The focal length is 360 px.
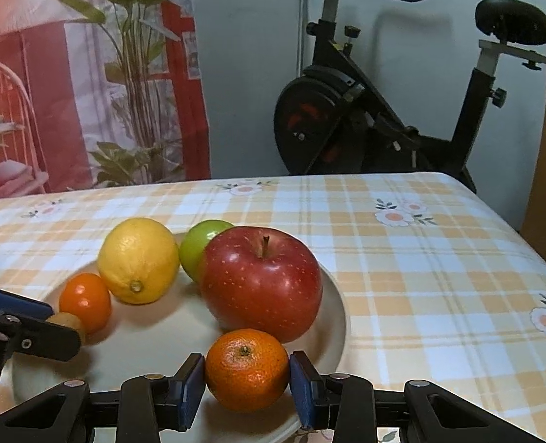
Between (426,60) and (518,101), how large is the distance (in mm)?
374

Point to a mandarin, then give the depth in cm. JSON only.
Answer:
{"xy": [246, 368], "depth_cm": 12.3}

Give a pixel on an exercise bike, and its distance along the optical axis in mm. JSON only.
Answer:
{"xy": [386, 129], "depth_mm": 900}

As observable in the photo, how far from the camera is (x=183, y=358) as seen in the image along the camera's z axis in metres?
0.19

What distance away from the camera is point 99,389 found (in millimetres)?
168

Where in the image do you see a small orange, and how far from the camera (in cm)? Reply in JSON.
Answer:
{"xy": [84, 296], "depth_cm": 20.1}

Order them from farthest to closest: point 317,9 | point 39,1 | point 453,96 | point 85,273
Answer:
point 317,9
point 453,96
point 39,1
point 85,273

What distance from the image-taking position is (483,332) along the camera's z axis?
7.74 inches

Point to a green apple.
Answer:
(198, 241)

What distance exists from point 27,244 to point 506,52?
105.9 cm

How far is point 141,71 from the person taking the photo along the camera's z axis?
0.86 metres

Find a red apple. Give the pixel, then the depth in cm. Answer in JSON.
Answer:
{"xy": [262, 284], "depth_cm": 16.8}

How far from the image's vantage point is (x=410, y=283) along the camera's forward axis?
0.811 feet

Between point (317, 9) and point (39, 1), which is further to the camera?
point (317, 9)

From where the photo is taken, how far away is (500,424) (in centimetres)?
5.9

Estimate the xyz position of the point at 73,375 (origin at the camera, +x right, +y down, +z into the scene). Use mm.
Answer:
(-117, 87, 176)

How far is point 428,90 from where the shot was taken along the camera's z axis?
120.4cm

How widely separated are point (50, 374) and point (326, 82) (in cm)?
123.9

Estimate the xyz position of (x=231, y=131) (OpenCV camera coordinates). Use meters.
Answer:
(-0.175, -0.391, 1.530)

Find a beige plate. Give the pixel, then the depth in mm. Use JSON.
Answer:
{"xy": [333, 319], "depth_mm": 188}

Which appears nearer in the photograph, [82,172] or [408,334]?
[408,334]

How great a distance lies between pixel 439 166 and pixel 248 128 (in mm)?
857

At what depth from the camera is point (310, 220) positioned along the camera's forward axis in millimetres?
343
